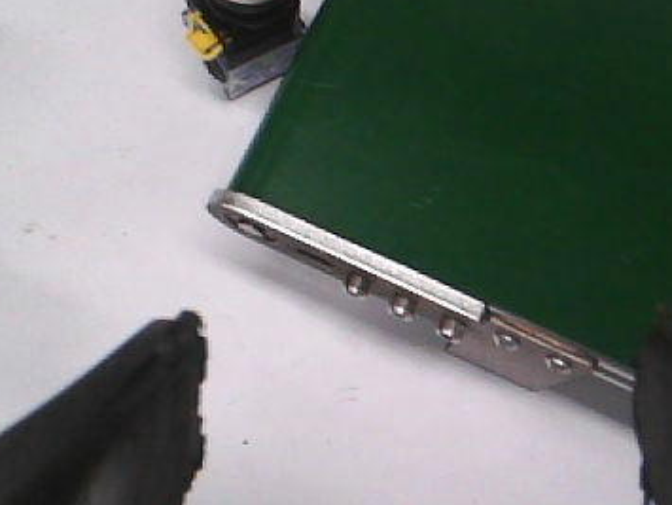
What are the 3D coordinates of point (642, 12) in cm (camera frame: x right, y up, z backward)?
(9.4, 7.3, -27.2)

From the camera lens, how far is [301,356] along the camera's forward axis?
316 millimetres

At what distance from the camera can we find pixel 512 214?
0.256m

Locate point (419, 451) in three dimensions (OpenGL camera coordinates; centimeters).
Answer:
(2.8, -6.5, -31.1)

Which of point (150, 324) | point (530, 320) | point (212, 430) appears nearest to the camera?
point (150, 324)

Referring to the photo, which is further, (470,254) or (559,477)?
(559,477)

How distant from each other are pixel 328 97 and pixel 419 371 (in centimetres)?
10.5

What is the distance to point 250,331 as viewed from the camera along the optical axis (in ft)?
1.039

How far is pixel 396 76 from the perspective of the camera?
26.3 cm

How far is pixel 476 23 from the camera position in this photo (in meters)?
0.268

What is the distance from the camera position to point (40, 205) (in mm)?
324

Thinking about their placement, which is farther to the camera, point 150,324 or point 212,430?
point 212,430

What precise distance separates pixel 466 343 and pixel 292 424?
0.210 ft

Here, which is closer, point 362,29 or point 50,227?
point 362,29

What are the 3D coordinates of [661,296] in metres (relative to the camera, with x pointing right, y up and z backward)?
(0.090, -0.012, -0.253)

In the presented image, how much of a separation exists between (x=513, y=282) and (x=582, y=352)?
0.087 feet

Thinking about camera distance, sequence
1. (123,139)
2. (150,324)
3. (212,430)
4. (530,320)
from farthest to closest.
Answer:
(123,139) → (212,430) → (530,320) → (150,324)

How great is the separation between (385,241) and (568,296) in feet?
0.173

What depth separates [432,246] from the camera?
9.95 inches

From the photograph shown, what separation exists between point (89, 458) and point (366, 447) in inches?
8.94

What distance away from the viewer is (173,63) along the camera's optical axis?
1.104 ft

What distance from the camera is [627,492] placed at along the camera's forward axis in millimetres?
311

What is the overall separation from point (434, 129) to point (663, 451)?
0.158 m
